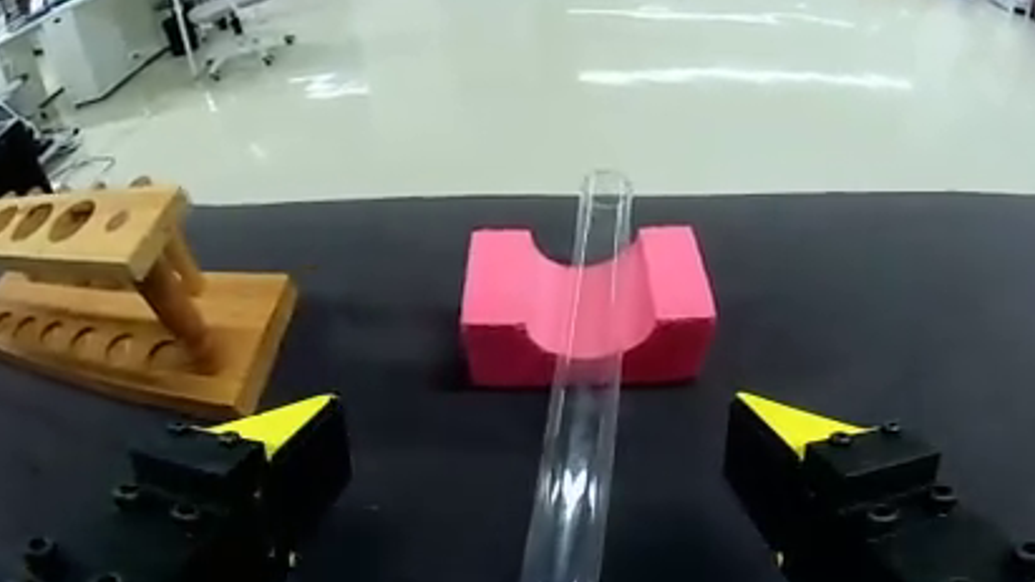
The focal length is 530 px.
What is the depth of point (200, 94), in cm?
236.2
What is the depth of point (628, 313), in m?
0.173
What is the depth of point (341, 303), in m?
0.212
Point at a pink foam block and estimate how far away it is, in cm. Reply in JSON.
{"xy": [514, 296], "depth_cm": 16.8}
